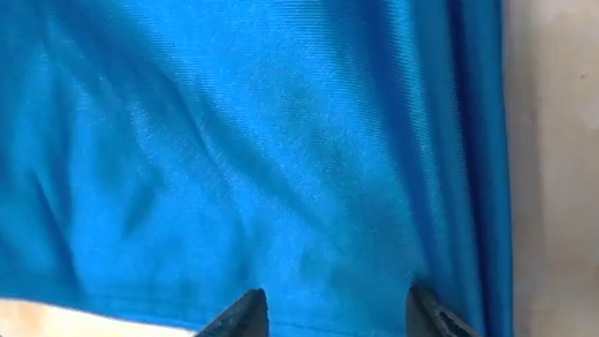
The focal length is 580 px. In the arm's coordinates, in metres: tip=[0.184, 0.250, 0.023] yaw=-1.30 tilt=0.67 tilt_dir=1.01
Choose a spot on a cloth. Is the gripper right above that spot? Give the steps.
Cloth: at (182, 73)
Spot straight below the gripper: (359, 282)
Offset right in the image ≈ -0.054 m
Offset up in the image ≈ 0.051 m
Image right, in the arm's axes = (cos(yaw), sin(yaw)) = (cos(-1.30), sin(-1.30)) = (0.267, -0.964)
Image up, in the arm's axes = (-sin(yaw), cos(yaw)) = (0.964, 0.267)
Move = offset right × image right + offset up × image up = -0.054 × (0.267, -0.964) + 0.051 × (0.964, 0.267) = (0.035, 0.066) m
Goal = tip + move = (0.184, 0.250) + (0.035, 0.066) = (0.219, 0.316) m
Distance to move = √(0.035² + 0.066²) = 0.075 m
Lined up (within 0.02 m)? 0.075 ≥ 0.02, so no
